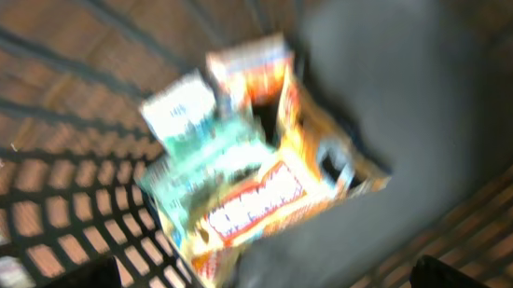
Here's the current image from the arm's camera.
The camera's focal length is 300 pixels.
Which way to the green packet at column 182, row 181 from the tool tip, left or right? Left
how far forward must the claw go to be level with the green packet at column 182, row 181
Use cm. 18.1 cm
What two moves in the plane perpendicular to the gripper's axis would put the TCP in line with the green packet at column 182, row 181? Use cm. 7.6 cm to the left, 6.7 cm down
